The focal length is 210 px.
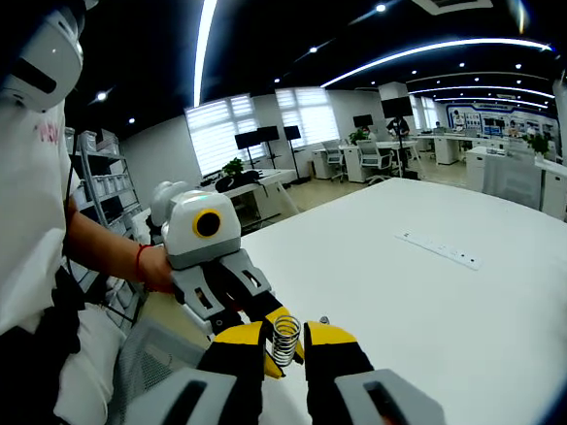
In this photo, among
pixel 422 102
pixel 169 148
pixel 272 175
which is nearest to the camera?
pixel 272 175

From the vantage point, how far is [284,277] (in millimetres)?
529

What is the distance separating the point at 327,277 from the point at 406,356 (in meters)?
0.281

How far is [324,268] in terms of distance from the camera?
1.710 ft

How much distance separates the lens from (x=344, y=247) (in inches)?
23.09

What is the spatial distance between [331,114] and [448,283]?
19.324 feet

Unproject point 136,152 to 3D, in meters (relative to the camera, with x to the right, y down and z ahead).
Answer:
(-3.346, -1.435, 3.653)

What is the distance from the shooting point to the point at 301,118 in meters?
5.021

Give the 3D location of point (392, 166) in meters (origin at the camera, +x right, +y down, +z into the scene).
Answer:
(2.175, -0.959, 3.616)

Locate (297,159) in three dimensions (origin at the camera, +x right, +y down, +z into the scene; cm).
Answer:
(36.1, -137.6, 517.8)

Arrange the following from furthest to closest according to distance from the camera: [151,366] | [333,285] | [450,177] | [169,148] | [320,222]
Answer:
[169,148] > [450,177] > [320,222] > [333,285] > [151,366]

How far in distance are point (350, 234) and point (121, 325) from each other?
1991 millimetres

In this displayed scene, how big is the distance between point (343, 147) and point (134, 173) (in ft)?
15.239

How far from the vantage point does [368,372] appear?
51 mm

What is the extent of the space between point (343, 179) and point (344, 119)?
2173mm

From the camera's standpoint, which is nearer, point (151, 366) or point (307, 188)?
point (151, 366)

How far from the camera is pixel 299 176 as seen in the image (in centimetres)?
526.2

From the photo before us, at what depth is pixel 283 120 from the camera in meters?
4.871

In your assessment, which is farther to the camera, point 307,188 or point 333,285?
point 307,188

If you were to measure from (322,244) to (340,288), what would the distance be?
0.224m

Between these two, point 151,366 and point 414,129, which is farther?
point 414,129

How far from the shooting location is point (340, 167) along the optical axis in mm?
4579

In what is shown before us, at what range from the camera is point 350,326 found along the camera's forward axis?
32.4 centimetres
